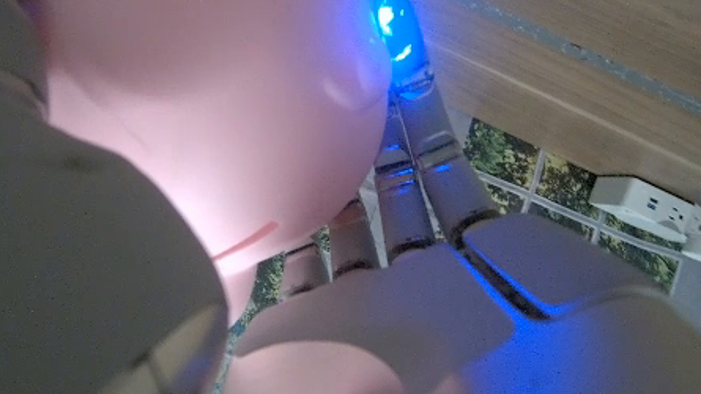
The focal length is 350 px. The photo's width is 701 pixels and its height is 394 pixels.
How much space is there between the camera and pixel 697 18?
0.227m

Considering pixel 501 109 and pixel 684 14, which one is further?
pixel 501 109

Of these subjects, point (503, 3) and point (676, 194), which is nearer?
point (503, 3)

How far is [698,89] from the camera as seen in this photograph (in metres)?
0.288

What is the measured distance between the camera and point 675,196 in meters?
0.515

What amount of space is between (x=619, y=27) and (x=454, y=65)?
0.181 metres

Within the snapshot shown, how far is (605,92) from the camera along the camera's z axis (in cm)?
34.6

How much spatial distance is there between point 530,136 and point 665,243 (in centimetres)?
28.1

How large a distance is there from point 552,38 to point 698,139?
19.3 centimetres

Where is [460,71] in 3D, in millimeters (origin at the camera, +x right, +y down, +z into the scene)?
(134, -142, 432)

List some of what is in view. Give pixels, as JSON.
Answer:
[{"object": "piggy bank", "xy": [192, 66]}]

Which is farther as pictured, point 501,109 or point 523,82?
point 501,109

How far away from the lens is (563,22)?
0.278 m

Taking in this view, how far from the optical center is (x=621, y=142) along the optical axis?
1.423ft

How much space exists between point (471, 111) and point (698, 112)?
0.262 metres

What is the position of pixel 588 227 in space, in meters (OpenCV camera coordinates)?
(0.384, 0.045, 0.587)

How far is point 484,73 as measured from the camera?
0.412 metres

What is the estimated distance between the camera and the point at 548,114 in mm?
441
